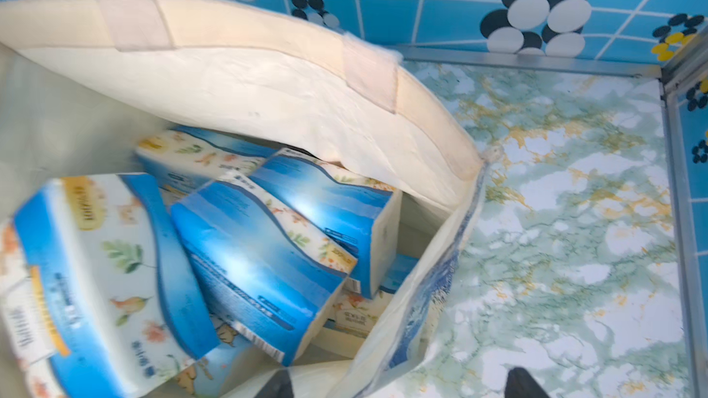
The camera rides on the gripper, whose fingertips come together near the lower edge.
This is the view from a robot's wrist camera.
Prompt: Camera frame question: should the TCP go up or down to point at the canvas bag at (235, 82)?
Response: up

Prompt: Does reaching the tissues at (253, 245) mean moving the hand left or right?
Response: left

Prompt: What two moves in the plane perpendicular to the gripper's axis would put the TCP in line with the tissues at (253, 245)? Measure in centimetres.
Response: left by 10.1; down by 4.3

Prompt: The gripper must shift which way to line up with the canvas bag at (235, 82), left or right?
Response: left

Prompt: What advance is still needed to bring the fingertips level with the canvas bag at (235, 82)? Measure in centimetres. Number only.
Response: 16.3

